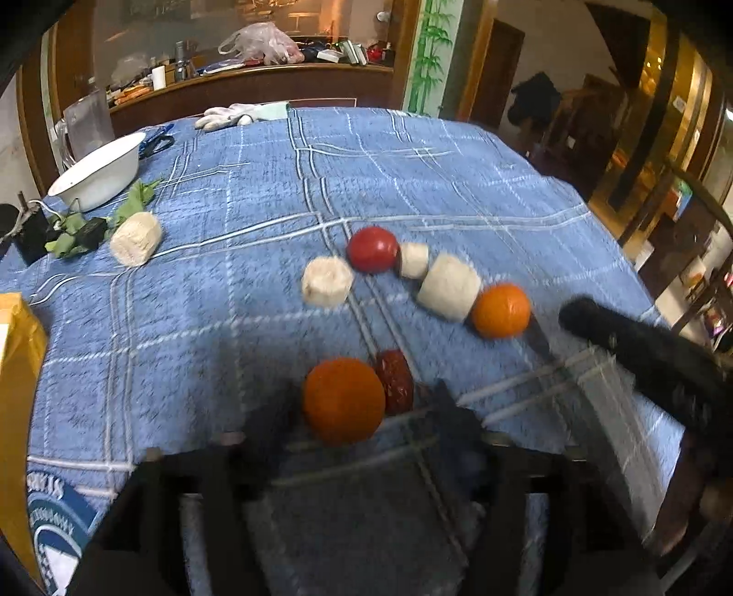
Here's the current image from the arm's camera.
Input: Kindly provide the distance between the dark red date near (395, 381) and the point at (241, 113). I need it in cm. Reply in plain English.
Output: Measured point to point, the dark red date near (395, 381) and the point at (241, 113) are 43.1 centimeters apart.
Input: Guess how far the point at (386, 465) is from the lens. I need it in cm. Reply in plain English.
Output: The distance between the lens and the point at (386, 465) is 10.4 centimeters.
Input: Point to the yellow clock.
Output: I'd need a view that shows the yellow clock, and this one doesn't.
